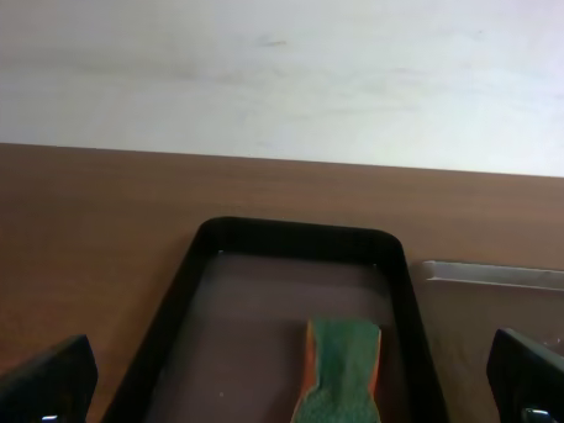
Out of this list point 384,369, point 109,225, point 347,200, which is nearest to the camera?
point 384,369

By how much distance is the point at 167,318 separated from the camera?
303 mm

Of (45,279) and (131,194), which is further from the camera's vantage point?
(131,194)

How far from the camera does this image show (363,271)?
15.35 inches

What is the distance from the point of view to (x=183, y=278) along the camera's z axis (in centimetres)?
33.8

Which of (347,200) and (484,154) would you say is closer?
(347,200)

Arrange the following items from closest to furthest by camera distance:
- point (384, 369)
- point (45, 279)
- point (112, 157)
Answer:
point (384, 369) → point (45, 279) → point (112, 157)

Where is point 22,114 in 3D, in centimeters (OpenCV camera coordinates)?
(-39.6, -14.9, 62.1)

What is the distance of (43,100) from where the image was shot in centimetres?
61.0

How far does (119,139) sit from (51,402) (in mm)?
611

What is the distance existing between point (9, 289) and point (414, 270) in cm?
36.9

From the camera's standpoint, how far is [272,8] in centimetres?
52.9

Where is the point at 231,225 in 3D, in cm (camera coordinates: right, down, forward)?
(-4.9, 1.3, 39.5)

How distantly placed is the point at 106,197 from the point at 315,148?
30.5 cm

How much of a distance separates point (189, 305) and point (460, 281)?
257mm

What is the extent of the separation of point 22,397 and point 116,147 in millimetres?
622

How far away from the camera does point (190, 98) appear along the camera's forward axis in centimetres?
59.5

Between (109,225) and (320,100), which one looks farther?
(320,100)

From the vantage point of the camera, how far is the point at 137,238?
0.43 m

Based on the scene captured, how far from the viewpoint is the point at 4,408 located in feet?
0.22

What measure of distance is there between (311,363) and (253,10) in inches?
18.03

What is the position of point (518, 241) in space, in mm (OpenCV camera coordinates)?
(276, 34, 455)

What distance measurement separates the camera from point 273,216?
48.0 cm
